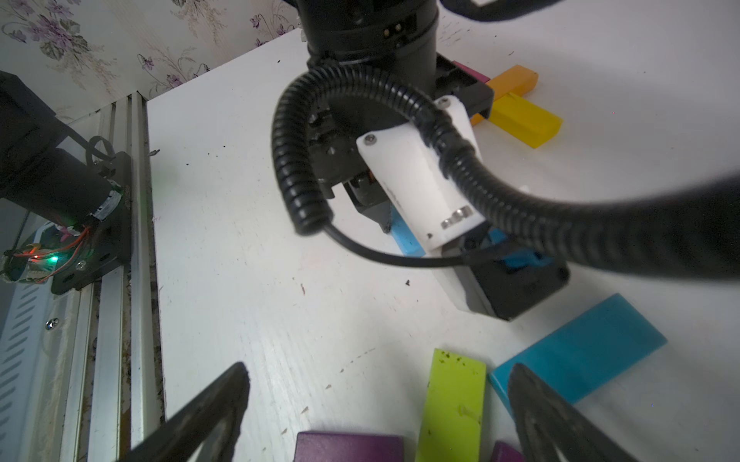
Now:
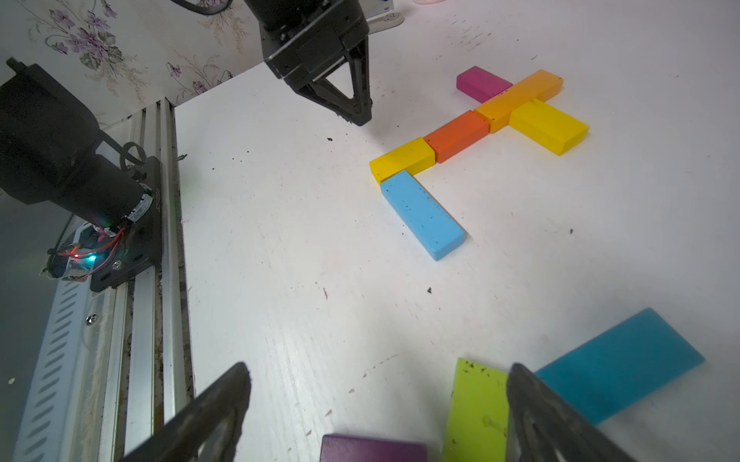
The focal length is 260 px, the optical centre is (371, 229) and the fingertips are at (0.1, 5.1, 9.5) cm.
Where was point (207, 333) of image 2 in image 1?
[179, 334]
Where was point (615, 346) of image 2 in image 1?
[585, 331]
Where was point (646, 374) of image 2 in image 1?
[614, 356]
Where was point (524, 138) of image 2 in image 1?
[501, 132]
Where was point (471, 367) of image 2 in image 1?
[447, 357]
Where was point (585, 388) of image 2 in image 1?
[557, 372]
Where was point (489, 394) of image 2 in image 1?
[464, 383]
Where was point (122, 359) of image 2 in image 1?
[86, 364]
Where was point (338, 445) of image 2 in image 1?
[313, 442]
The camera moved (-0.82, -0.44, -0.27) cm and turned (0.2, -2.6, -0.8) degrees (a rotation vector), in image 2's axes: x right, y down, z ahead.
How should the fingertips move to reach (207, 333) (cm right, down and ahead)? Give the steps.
Same point in image 1: (179, 334)
Lens distortion: small
With the camera's turn undone = (179, 334) rotated by (-0.2, 2.6, 0.8) degrees = (195, 329)
Disparity in x = 195 - 207 = -12 px
Pixels from centre = 195 - 371 = -176 px
Depth = (focal length · move right - pixels from centre · move ahead) / disparity = (260 · (-0.82) - (-176) · (-0.27)) / (-12) = (-213.2 - 47.52) / (-12) = -260.72 / (-12) = 21.7 cm
Right of the camera ≈ -13.7 cm
Down from the camera ≈ 8.2 cm
From the fingertips = (right, down, depth) - fingertips = (-13.7, 8.2, 21.7) - (0.1, 5.1, 9.5) = (-13.8, 3.1, 12.2) cm
Would closing now pinch that exact spot? no
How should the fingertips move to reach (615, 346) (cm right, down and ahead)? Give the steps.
Same point in image 1: (585, 331)
Lens distortion: small
With the camera's turn undone = (585, 331) rotated by (-0.2, 2.6, 0.8) degrees = (604, 339)
Disparity in x = 604 - 615 = -11 px
Pixels from centre = 604 - 371 = 233 px
Depth = (focal length · move right - pixels from centre · move ahead) / disparity = (260 · (-0.82) - 233 · (-0.27)) / (-11) = (-213.2 - (-62.91)) / (-11) = -150.29 / (-11) = 13.7 cm
Right of the camera ≈ 12.9 cm
Down from the camera ≈ 5.8 cm
From the fingertips = (right, down, depth) - fingertips = (12.9, 5.8, 13.7) - (0.1, 5.1, 9.5) = (12.8, 0.7, 4.2) cm
Would closing now pinch that exact spot? no
